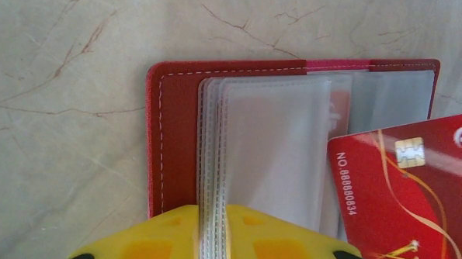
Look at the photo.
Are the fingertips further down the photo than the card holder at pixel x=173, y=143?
yes
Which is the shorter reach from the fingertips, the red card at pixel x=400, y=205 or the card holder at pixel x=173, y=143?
card holder
